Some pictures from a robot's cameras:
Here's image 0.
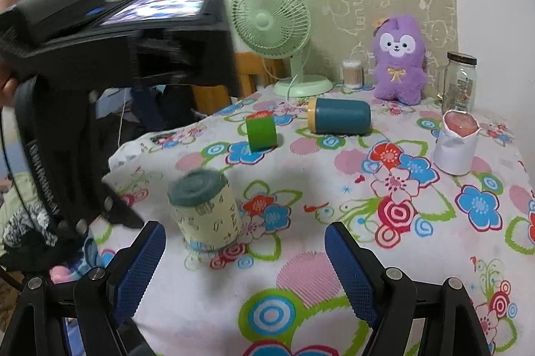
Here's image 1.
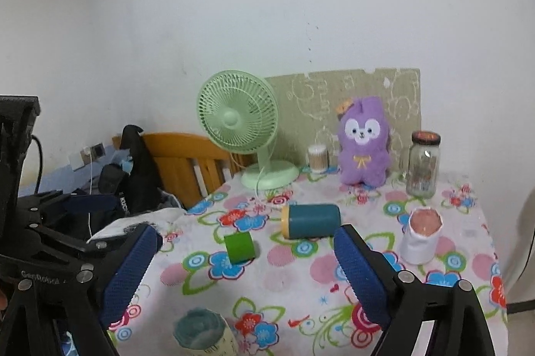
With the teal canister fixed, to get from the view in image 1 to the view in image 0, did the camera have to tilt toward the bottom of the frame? yes
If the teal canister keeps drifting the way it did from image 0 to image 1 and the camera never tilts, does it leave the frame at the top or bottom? bottom
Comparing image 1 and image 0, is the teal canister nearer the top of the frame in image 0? yes
